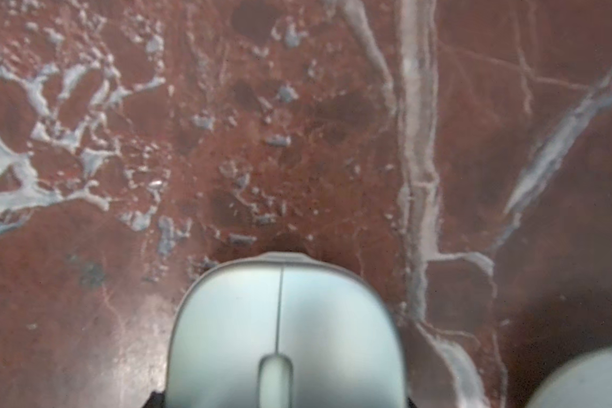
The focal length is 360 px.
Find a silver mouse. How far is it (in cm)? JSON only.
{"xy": [287, 384], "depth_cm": 7.9}
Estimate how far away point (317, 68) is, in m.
0.084
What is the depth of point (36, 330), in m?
0.102
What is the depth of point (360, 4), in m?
0.081
